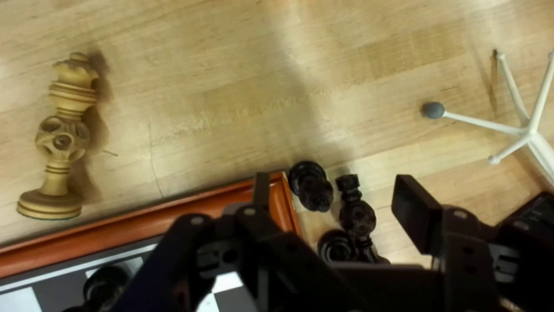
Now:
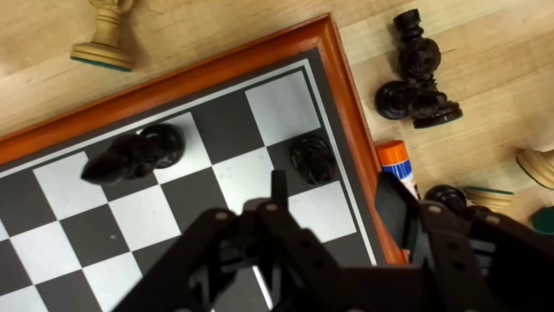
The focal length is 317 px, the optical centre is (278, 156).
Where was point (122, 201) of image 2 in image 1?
out of view
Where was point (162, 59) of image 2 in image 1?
[114, 196]
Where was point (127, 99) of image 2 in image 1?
[76, 238]
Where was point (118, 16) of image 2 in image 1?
[69, 165]
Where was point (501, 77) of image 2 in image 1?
hidden
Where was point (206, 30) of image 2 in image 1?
[160, 172]
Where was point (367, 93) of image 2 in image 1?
[311, 239]
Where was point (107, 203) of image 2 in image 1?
out of view
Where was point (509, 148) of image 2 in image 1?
hidden
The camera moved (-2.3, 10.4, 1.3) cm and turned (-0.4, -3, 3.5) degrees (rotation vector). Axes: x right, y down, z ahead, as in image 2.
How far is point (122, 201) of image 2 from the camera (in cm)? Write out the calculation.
In image 1: out of view, so can't triangulate
Depth by eye ≈ 23.3 cm
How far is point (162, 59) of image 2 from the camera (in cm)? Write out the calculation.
In image 1: (114, 196)
Lens distortion: small
Without the rotation = (114, 196) rotated by (0.4, 3, -3.5) degrees = (137, 202)
Shift in y = 202 − 59 = 143 px
Pixels from centre = 202 − 156 = 46 px
Depth = (focal length × move down − pixels from centre × move ahead) ÷ shift = (317 × 10.4 − 46 × 1.3) ÷ 143 = (3296.8 − 59.8) ÷ 143 = 3237 ÷ 143 = 22.6 cm
